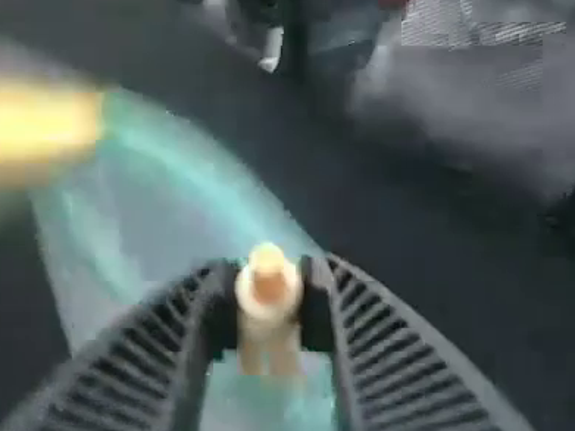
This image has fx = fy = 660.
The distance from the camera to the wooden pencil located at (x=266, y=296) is 0.125 m.
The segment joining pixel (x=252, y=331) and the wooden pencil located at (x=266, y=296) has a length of 0.009 m.
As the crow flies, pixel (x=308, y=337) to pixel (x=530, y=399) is 0.263 m.
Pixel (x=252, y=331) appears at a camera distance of 0.129 m.
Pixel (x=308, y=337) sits 0.131 m from the camera.
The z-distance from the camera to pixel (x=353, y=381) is 0.094 m.
